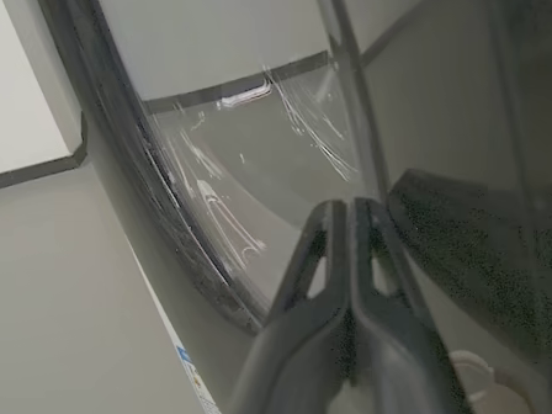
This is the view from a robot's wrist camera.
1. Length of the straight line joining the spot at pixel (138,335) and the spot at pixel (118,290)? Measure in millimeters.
127 mm.
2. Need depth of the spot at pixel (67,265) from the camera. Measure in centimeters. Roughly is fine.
104 cm.
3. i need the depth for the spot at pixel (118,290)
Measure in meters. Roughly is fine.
0.96 m.
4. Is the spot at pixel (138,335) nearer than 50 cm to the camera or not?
No.
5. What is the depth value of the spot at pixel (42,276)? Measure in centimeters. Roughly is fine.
103 cm.
